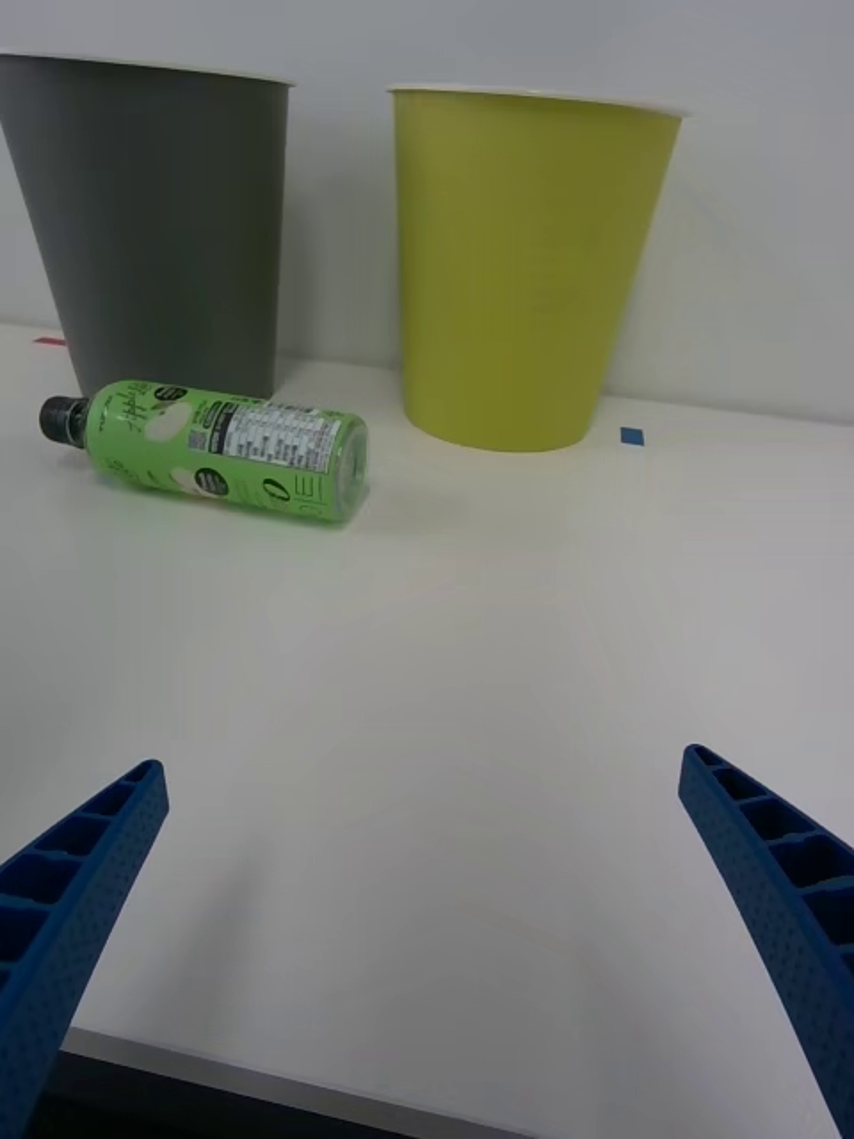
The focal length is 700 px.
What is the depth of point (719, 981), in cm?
20.5
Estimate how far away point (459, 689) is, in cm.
30.5
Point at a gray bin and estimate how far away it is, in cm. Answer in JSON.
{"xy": [152, 223], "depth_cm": 45.2}
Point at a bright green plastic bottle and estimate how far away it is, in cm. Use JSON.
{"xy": [216, 449], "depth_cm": 39.3}
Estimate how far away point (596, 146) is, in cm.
40.8
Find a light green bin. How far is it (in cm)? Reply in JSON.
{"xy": [523, 269], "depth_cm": 45.2}
